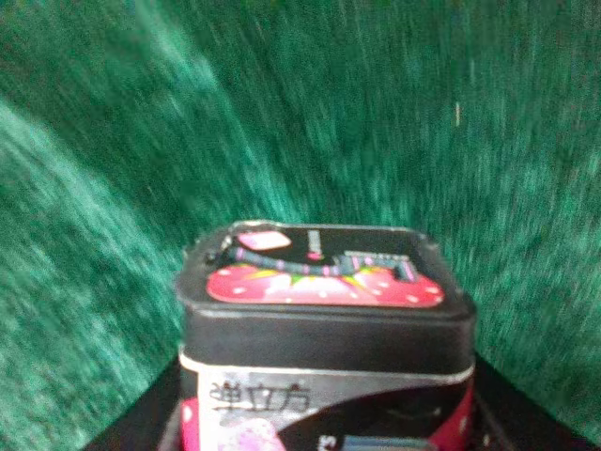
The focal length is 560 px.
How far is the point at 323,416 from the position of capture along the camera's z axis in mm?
85

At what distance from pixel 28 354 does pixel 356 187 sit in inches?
4.19

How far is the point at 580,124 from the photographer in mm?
151

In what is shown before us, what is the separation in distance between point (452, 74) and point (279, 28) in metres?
0.046

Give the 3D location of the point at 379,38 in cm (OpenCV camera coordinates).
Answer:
(2.1, -4.8, 14.3)

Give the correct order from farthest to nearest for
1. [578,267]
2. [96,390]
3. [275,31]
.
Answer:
[578,267], [275,31], [96,390]

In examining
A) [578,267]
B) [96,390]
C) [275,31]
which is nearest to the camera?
[96,390]

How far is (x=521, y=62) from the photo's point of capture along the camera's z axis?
5.75 inches

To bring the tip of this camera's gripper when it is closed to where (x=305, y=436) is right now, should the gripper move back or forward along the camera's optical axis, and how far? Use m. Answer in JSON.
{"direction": "back", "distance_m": 0.034}

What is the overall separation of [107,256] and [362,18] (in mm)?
93

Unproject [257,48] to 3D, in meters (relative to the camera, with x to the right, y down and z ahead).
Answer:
(-0.010, -0.046, 0.144)

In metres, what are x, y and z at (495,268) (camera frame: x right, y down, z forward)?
(0.056, 0.011, 0.162)

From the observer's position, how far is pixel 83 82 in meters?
0.145

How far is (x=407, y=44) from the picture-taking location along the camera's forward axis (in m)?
0.144

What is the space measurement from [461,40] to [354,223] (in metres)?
0.054

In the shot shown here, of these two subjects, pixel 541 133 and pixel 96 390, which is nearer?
pixel 96 390

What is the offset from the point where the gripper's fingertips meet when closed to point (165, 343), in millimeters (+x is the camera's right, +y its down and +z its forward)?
(-43, 3, 47)

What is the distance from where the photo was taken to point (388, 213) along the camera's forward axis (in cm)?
15.7

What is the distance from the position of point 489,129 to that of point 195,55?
0.079 m

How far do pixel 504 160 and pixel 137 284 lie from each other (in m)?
0.107

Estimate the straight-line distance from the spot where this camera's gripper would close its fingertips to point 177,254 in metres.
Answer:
0.060

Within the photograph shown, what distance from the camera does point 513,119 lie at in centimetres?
15.0

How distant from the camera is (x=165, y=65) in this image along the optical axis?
0.144 metres

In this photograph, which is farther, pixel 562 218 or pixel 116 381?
pixel 562 218

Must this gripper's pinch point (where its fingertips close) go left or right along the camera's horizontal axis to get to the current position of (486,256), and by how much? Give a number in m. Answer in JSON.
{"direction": "right", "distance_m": 0.049}

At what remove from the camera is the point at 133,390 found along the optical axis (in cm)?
17.0

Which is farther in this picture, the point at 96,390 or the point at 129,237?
the point at 129,237
